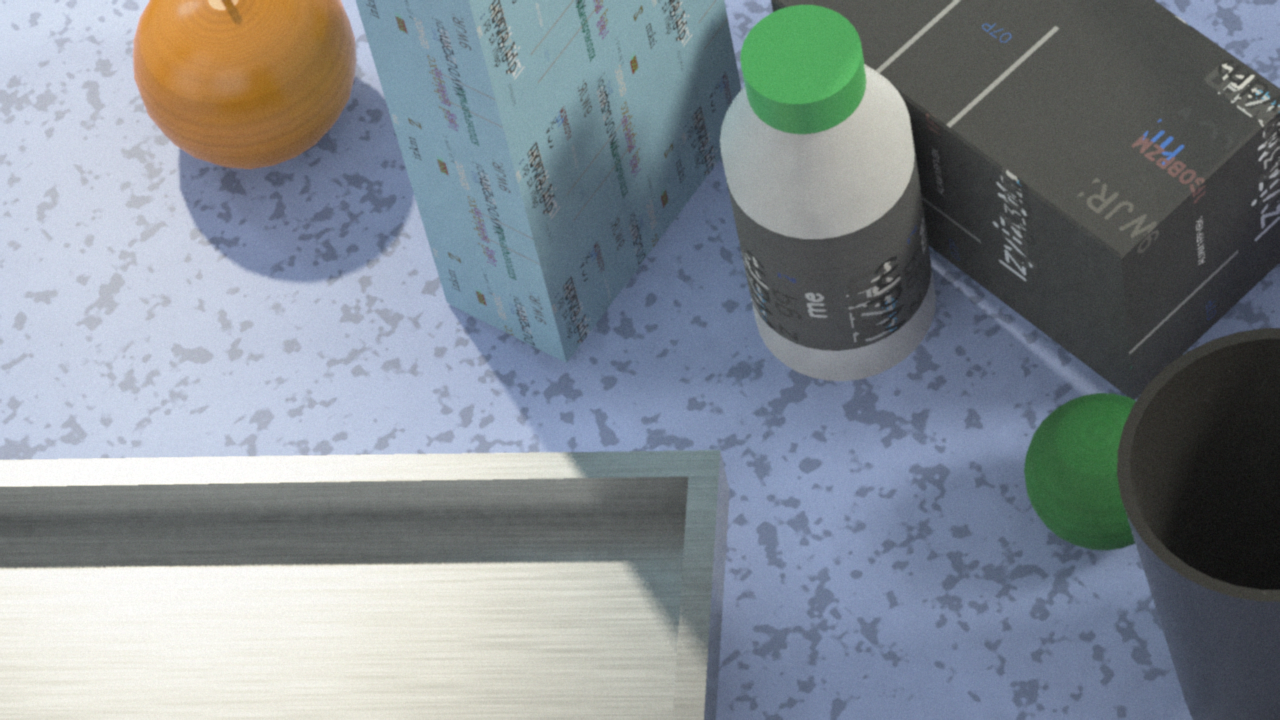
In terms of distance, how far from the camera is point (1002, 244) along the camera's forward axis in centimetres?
127.3

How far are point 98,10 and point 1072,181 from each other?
1.017 feet

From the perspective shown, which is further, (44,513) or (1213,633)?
(44,513)

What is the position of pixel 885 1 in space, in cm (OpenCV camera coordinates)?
(6.3, -9.3, 127.3)

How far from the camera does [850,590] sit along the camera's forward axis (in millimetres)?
1261

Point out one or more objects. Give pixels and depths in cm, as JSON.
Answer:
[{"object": "bottle", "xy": [826, 200], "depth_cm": 122.6}]

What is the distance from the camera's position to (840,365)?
1288mm

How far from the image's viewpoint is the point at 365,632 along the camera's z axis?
1269 mm

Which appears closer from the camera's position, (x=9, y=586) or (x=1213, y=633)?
(x=1213, y=633)

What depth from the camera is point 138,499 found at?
128.8cm

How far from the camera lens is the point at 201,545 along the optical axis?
1.290 m

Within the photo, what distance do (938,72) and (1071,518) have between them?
0.395ft

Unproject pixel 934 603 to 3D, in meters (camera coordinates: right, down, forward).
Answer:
(0.075, 0.062, 1.255)

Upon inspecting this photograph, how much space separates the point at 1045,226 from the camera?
1244 millimetres

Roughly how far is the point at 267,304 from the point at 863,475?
6.82 inches

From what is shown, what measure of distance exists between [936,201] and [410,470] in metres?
0.154

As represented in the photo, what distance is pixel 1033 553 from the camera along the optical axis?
1.259m

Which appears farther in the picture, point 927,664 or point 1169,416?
point 927,664
